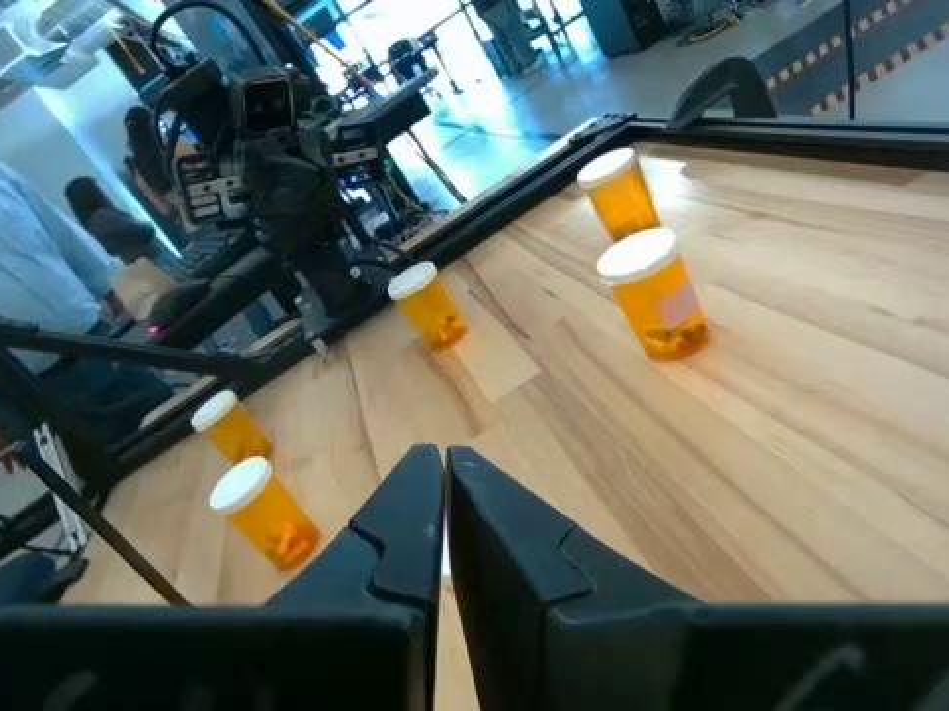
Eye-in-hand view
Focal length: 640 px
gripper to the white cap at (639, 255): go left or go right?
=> right
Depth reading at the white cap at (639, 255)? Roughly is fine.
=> 14 in
